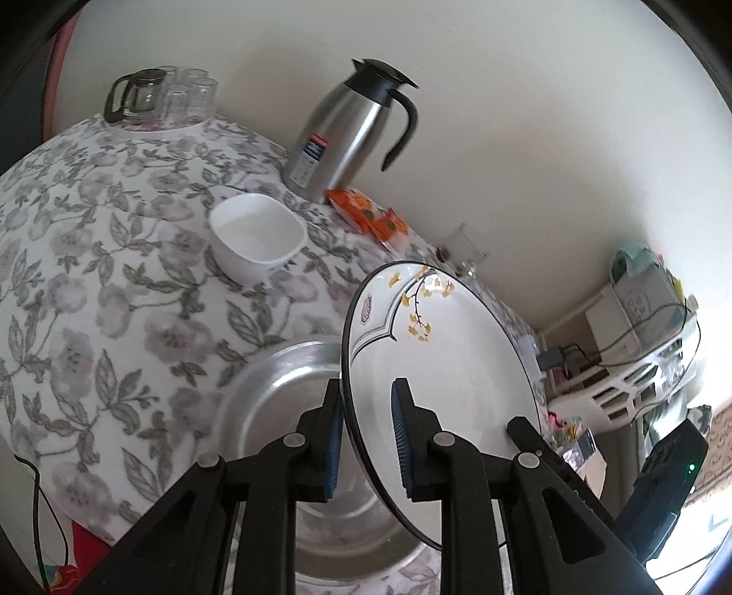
How far is it from the point at (467, 358) over to the point at (575, 475)?
(A) 0.190 m
(B) 0.118 m
(C) 0.496 m
(D) 0.307 m

(B)

How much distance separates the camera from the point at (333, 549)?
(A) 0.388 m
(B) 0.187 m

(B)

Which is farther away in this picture, the point at (413, 88) or the point at (375, 524)?
(A) the point at (375, 524)
(B) the point at (413, 88)

(B)

I want to know how far the point at (202, 146) is from the camera.
(A) 0.396 m
(B) 0.581 m

(A)

Give me the range from the camera to the point at (503, 283).
(A) 0.688 m
(B) 1.102 m

(A)

Estimate the distance from the camera to the point at (575, 475).
(A) 0.103 m
(B) 0.191 m
(C) 0.355 m
(D) 0.055 m

(A)

Find the distance between the point at (413, 88) and the point at (333, 549).
(A) 1.285 m
(B) 0.706 m

(B)

What is the distance between the camera and the point at (467, 358)?
(A) 0.199 m
(B) 0.136 m

(A)

